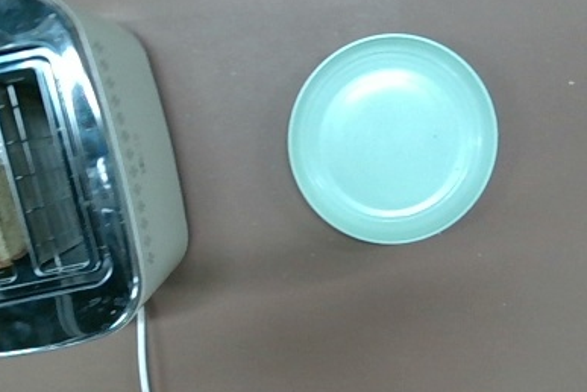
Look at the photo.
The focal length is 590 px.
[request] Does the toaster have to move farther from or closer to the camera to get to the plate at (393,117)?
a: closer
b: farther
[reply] b
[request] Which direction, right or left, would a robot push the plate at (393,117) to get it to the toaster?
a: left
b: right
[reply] a
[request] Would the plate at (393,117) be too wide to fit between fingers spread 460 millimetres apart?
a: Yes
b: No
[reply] b
